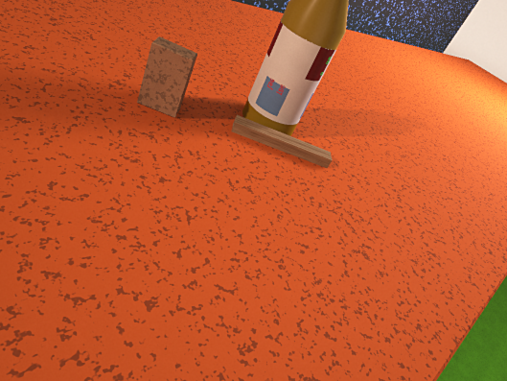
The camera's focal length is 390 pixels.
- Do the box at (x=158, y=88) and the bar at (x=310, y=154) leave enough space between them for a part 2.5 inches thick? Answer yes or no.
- No
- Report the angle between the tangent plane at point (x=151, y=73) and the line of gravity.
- Approximately 0°
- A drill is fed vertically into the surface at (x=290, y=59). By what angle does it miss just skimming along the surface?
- Approximately 0°
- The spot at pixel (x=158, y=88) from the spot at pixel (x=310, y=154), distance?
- Approximately 5.3 inches
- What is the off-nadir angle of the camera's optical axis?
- Approximately 55°
